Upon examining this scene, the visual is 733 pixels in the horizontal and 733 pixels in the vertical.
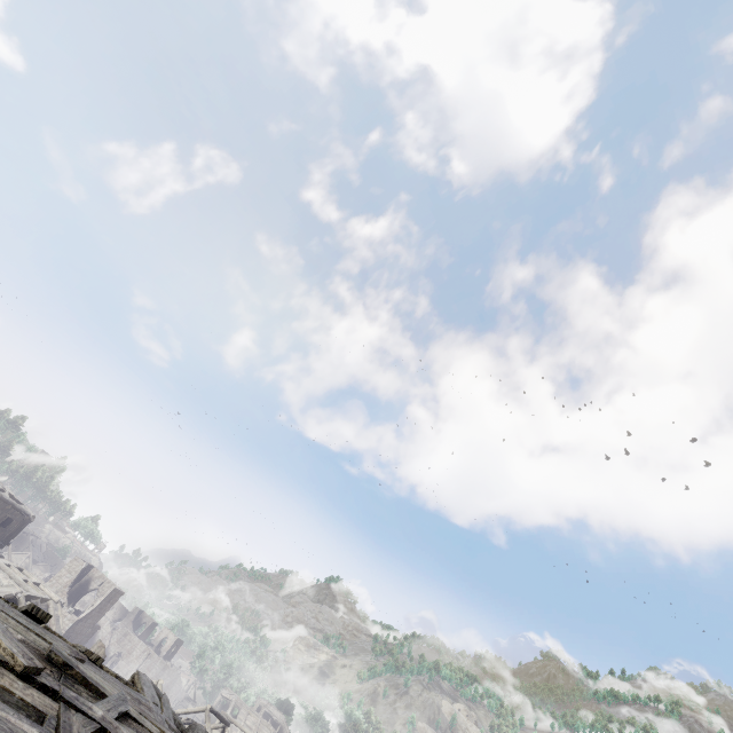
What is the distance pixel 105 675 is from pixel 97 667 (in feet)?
0.88

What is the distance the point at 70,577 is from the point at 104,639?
1193 inches

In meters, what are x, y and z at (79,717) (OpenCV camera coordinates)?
(-4.06, 4.96, 5.18)

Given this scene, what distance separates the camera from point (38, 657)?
5.97 meters

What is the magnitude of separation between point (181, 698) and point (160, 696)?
274 feet

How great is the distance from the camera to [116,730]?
5504mm

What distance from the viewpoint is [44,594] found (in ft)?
103

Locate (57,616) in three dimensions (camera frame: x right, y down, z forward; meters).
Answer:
(-27.24, 22.08, 32.34)

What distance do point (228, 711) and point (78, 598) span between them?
2706 centimetres

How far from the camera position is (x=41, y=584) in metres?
33.5

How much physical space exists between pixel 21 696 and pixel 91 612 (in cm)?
5401

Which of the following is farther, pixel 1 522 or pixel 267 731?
pixel 267 731

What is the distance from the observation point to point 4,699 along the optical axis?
4547mm

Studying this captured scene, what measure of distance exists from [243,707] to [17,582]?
4327cm

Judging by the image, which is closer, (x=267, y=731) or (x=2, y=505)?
(x=2, y=505)

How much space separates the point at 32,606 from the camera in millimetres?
7016

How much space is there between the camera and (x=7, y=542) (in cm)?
3800

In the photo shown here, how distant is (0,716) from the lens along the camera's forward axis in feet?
13.0

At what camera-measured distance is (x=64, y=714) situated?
16.4 ft

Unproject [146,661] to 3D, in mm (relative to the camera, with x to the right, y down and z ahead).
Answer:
(-41696, 55775, 69312)
